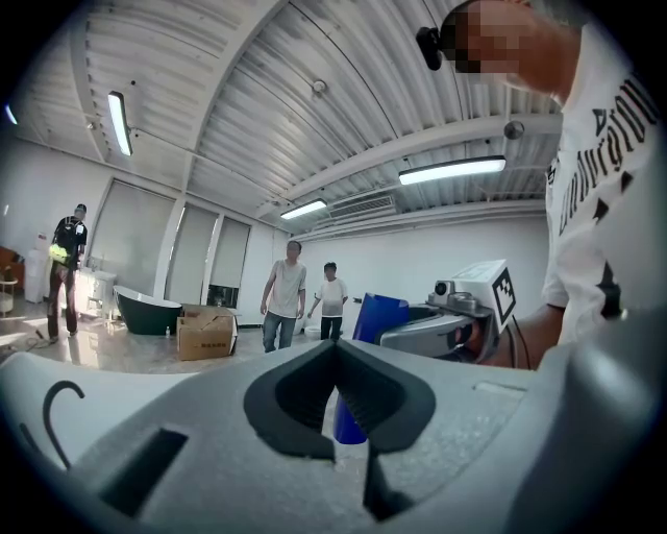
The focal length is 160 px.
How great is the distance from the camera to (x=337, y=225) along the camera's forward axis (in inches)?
138.42

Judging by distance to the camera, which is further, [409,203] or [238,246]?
[238,246]

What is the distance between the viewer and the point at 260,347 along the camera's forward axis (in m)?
2.598

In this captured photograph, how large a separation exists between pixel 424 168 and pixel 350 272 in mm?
2584

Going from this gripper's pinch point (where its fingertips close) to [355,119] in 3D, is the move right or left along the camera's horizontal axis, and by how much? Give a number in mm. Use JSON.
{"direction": "right", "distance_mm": 216}

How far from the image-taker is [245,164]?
6.685 feet

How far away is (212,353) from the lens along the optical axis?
5.714 ft

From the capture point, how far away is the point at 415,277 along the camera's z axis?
9.125 feet

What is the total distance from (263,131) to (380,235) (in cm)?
282.1

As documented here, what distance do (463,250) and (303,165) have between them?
302.7 centimetres

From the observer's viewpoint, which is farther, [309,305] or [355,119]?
[309,305]

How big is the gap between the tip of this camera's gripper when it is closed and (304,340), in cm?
380.9

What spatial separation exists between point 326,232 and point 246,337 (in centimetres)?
298.8

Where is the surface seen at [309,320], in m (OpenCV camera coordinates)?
(-0.689, 1.504, 4.077)

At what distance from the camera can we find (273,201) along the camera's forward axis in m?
2.569

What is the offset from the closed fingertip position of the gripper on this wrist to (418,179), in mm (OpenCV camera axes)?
(986, -1065, 1495)

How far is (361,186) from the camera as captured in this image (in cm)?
245.4

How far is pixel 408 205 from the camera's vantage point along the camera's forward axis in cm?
285.1

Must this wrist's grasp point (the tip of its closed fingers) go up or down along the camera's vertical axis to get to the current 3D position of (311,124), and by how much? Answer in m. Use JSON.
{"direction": "up", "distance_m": 1.616}

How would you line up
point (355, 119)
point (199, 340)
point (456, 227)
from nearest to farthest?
point (355, 119) < point (199, 340) < point (456, 227)

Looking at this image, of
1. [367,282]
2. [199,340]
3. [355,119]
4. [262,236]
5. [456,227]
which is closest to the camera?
[355,119]

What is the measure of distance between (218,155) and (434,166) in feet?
9.636

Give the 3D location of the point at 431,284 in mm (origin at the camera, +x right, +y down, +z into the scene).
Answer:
(1770, 349, 2586)

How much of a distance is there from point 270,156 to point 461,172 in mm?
2458

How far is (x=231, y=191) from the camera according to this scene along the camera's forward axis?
2821 millimetres

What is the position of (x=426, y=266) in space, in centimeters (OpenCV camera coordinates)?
(171.9, 2.7, 269.1)

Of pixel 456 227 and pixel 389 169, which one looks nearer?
pixel 389 169
